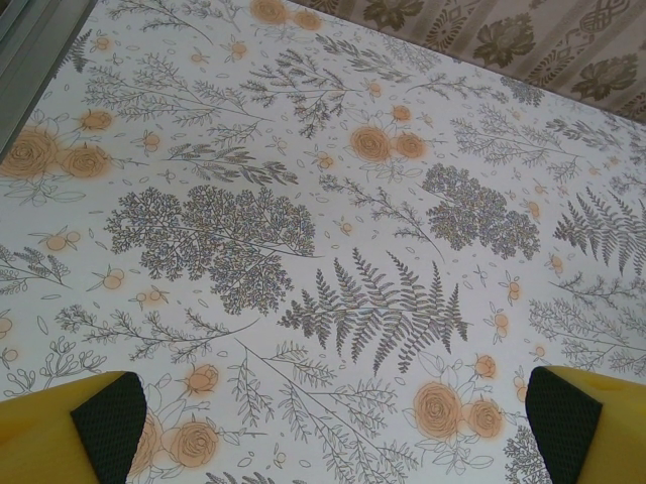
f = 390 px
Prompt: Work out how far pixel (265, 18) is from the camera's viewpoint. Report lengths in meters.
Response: 0.402 meters

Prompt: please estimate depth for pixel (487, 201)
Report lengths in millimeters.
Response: 386 millimeters

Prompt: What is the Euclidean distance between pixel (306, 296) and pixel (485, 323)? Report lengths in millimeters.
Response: 157 millimeters

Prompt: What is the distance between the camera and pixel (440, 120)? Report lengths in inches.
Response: 16.2 inches

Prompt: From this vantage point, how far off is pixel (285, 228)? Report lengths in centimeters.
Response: 32.2 centimeters

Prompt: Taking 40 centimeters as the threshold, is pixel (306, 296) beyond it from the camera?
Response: No

